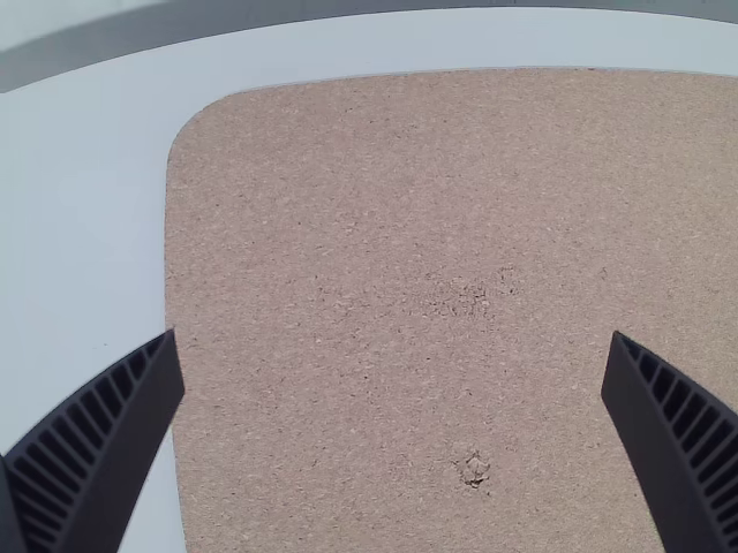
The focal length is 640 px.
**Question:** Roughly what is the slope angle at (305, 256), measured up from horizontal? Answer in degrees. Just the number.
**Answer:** 1

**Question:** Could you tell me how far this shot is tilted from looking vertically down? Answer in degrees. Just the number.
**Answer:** 19

